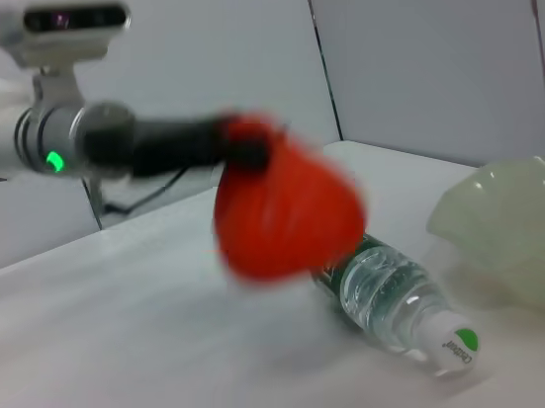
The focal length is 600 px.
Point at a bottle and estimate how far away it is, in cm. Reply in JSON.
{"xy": [395, 303], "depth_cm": 38.8}
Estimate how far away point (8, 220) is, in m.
0.812
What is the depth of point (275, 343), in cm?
46.0
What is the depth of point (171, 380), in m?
0.450
